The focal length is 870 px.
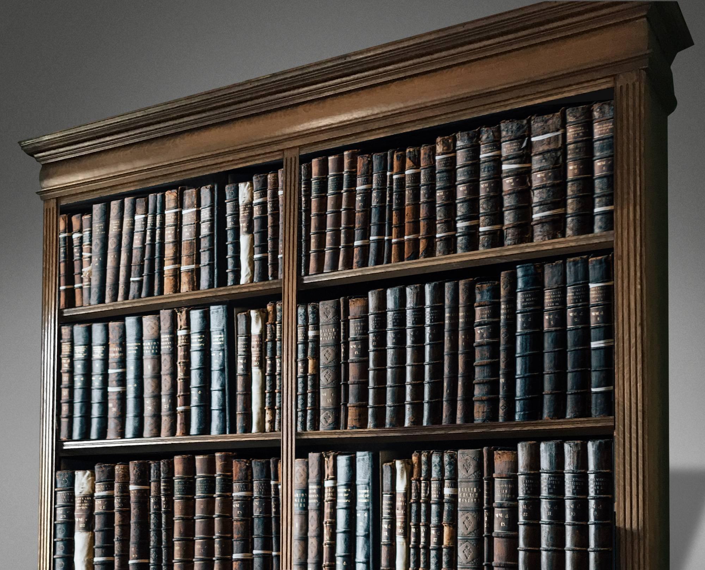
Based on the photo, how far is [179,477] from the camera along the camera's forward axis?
2170mm

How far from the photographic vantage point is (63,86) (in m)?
3.08

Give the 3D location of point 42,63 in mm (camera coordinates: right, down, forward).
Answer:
(-1113, -795, 3105)

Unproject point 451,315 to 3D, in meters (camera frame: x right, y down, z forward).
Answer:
(0.21, 0.06, 1.85)

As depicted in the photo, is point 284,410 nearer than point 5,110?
Yes

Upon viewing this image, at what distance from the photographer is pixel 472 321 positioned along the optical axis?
6.00 ft

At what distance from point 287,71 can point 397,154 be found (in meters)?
0.35

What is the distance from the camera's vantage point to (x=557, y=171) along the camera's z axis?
1735mm

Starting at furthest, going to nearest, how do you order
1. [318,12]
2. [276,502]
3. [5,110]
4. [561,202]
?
[5,110]
[318,12]
[276,502]
[561,202]

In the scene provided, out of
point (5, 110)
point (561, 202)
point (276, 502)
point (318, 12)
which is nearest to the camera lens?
point (561, 202)

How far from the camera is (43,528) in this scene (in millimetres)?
2402

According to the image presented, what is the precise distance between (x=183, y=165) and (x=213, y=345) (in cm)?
50

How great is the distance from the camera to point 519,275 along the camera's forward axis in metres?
1.76

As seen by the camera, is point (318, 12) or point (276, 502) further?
point (318, 12)

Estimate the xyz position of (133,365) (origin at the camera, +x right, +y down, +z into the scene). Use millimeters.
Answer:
(-583, 215, 2311)

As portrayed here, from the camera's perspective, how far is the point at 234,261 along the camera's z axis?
86.7 inches

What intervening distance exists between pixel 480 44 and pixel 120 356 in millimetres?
1250

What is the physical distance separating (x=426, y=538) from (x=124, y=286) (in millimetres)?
1087

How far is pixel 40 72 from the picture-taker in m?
3.10

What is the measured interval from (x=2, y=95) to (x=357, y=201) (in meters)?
1.59

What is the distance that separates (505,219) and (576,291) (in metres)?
0.22

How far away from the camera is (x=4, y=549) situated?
9.52 feet

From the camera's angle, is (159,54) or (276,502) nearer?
(276,502)
